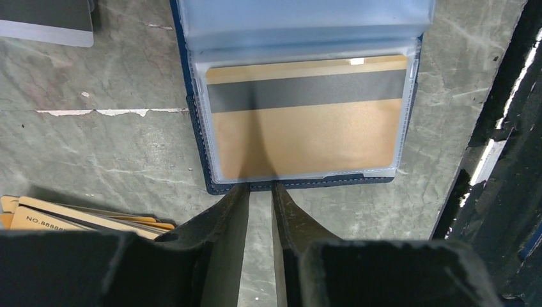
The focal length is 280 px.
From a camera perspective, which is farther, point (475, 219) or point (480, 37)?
point (475, 219)

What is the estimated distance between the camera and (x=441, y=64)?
0.418ft

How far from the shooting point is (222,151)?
0.434ft

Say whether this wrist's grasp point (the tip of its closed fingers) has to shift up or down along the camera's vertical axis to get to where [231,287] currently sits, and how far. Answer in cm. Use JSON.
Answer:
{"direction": "down", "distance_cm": 2.9}

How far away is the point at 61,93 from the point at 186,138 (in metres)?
0.058

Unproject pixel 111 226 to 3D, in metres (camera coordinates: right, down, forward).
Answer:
(-0.089, 0.040, 0.154)

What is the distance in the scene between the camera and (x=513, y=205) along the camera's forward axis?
17.2 cm

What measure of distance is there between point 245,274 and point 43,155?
140 mm

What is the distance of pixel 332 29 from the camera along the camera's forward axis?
0.347ft

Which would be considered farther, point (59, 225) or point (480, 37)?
point (59, 225)

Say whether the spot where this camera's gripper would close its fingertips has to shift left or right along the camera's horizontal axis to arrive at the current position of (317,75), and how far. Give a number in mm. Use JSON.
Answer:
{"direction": "right", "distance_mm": 26}

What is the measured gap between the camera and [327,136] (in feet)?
0.424

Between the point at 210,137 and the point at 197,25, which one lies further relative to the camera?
the point at 210,137

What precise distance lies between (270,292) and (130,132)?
14.9 cm

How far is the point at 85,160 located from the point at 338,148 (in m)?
0.129

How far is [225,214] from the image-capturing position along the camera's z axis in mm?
95

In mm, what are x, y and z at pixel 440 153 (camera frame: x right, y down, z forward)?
(95, -1, 152)

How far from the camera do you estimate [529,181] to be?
16.3 cm

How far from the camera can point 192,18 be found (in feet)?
0.328

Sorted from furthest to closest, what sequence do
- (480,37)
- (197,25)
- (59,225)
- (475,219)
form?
(475,219)
(59,225)
(480,37)
(197,25)

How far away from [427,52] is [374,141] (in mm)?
46

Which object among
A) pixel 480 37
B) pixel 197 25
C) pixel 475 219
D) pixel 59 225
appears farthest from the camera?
pixel 475 219

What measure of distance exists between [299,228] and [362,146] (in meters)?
0.066

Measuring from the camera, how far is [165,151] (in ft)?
0.465

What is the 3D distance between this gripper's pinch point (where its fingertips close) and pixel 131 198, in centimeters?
7.3

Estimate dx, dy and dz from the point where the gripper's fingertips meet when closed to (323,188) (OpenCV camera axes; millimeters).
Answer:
(37, 2, 10)

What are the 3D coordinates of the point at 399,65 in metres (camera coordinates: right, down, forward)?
(0.054, -0.037, 0.115)
